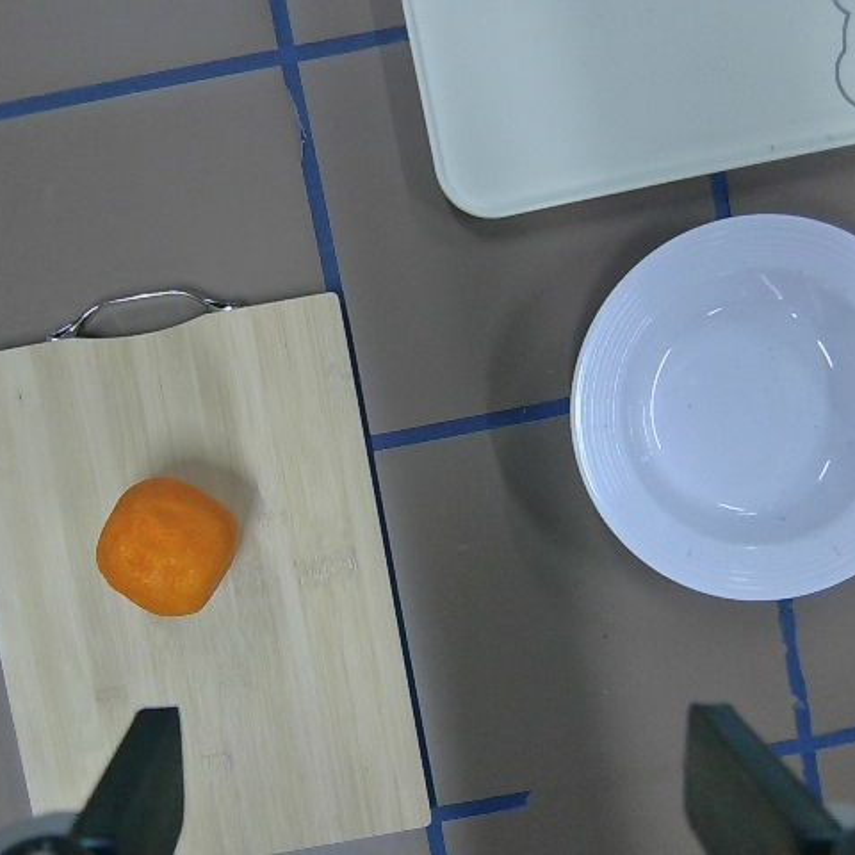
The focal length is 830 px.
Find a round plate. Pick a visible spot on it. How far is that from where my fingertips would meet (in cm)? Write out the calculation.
Where the fingertips would meet: at (426, 727), depth: about 16.0 cm
Round plate: at (752, 383), depth: about 50.2 cm
Forward = object depth - fingertip depth = 50.2 - 16.0 = 34.2 cm
Right of the fingertips: about 22.5 cm
Down from the fingertips: about -8.6 cm
Straight-line distance = sqrt(forward^2 + right^2 + down^2) = sqrt(34.2^2 + 22.5^2 + (-8.6)^2) = 41.8 cm
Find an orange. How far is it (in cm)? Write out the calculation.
Location: (170, 538)
Edge pixels: (133, 601), (199, 490)
Span in the image = sqrt((199 - 133)^2 + (601 - 490)^2) = 129 px
Physical span: about 6.9 cm
Depth = focal length * physical span / span in the image = 830 * 6.9 / 129 = 44.4 cm
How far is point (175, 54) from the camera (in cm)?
49.2
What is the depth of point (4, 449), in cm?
50.0
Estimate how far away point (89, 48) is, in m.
0.49
